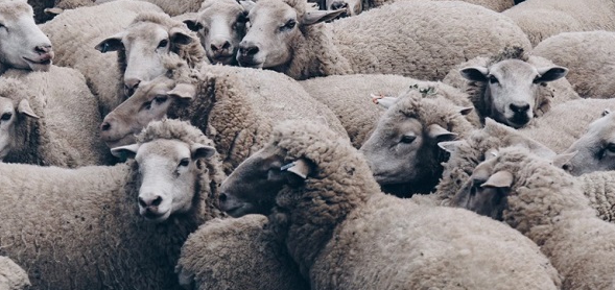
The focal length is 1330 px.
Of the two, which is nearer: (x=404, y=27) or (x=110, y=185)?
(x=110, y=185)

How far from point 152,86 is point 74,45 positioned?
6.10 ft

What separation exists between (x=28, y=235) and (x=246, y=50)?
7.76ft

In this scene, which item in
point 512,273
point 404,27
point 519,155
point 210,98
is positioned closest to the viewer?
point 512,273

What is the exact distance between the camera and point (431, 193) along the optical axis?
6.36 metres

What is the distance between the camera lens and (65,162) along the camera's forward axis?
7359mm

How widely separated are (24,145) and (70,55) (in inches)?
58.7

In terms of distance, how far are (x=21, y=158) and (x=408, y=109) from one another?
7.15 feet

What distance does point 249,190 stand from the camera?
5782 mm

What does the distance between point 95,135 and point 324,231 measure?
8.01 ft

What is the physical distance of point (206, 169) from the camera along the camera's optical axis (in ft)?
20.5

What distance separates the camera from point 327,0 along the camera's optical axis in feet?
30.4

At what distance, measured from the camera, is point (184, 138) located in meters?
6.25

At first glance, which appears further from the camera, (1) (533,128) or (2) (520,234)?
(1) (533,128)

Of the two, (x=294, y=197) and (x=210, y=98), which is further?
(x=210, y=98)

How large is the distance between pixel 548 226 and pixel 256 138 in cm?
191

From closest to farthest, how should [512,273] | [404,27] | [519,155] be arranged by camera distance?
[512,273], [519,155], [404,27]

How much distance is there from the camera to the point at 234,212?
585cm

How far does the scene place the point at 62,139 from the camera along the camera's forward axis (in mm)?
7500

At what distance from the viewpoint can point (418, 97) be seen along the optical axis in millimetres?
6801

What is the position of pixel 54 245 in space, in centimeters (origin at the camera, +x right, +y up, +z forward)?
(-115, -46, 604)

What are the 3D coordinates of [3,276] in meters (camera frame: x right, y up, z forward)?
(-1.29, -0.56, 5.67)

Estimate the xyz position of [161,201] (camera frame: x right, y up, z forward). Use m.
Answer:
(-0.65, -0.25, 5.90)
